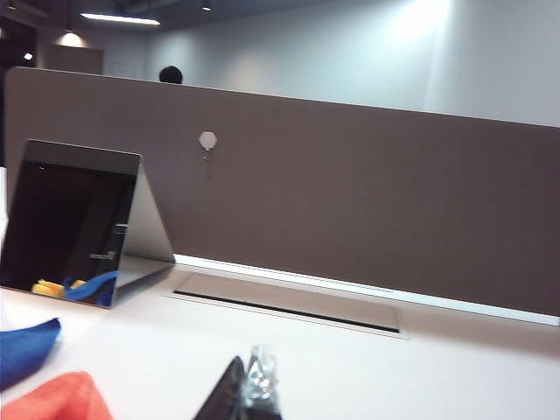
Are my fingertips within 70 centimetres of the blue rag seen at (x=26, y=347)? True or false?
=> true
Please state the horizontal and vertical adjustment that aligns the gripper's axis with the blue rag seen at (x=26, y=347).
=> 27.3 centimetres left, 27.0 centimetres down
